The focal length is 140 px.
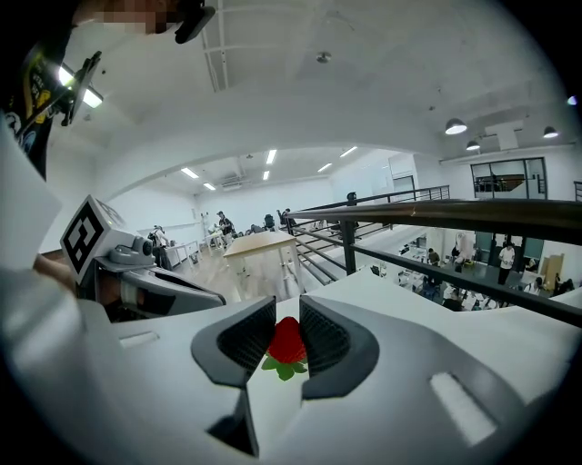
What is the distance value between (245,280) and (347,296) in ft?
7.896

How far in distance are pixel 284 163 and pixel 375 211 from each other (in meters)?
5.067

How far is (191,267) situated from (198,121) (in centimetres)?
404.9

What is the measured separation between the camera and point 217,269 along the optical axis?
333.0 centimetres

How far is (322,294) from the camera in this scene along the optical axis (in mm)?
440

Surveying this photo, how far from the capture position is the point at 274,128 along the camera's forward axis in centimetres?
198.1

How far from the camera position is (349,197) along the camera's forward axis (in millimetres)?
2830

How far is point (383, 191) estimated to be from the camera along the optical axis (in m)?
4.805

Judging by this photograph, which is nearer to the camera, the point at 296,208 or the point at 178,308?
the point at 178,308

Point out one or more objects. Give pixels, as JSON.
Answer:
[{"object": "strawberry", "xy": [285, 341]}]

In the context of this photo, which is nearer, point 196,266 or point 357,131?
point 357,131

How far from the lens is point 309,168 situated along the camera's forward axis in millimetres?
5121

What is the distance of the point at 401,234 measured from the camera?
295.1 centimetres

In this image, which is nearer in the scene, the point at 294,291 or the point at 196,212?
the point at 294,291

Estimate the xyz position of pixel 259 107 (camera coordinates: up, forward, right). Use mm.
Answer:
(2088, 1834, -520)

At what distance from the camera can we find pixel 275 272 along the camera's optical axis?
2.567 m

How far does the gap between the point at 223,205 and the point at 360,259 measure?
5.263 m

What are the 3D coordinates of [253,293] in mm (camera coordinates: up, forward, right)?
(-981, 1970, -573)
